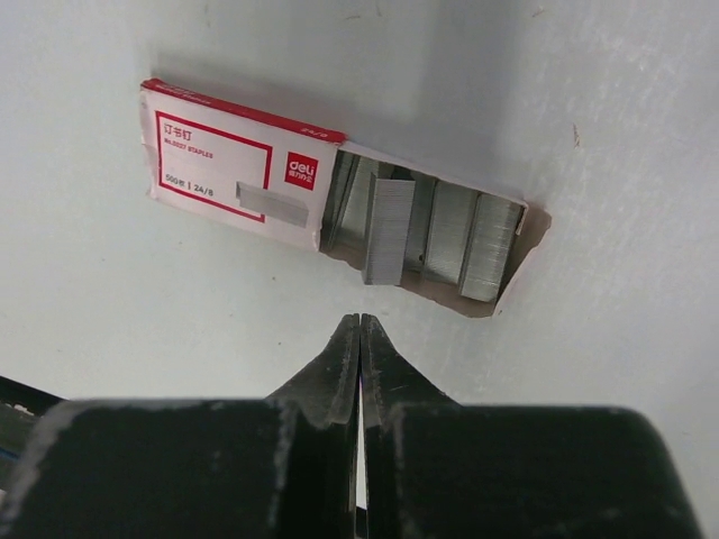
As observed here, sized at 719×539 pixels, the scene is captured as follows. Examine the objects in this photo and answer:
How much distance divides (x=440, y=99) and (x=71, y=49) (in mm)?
125

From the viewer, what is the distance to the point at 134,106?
5.89 inches

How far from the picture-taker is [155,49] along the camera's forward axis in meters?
0.14

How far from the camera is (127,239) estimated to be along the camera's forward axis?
0.18 metres

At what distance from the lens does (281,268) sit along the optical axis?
16.6 centimetres

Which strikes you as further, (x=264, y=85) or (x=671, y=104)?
(x=264, y=85)

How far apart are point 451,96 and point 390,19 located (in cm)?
2.5

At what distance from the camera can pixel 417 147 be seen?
0.426ft

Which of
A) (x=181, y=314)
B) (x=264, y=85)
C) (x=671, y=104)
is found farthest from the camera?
(x=181, y=314)

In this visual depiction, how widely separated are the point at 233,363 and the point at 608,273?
15.7 centimetres

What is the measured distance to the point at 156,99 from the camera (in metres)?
0.14

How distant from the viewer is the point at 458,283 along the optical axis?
0.461 ft

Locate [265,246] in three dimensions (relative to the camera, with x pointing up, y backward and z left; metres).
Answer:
(0.009, -0.163, 0.037)

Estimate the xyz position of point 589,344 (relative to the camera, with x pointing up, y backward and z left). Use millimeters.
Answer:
(-24, -145, -75)

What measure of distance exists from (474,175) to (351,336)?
59 millimetres

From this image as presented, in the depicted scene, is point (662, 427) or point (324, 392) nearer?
point (324, 392)

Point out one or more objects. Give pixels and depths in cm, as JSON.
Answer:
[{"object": "staple box", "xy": [242, 168], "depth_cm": 13.7}]

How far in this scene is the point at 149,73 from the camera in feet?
0.47
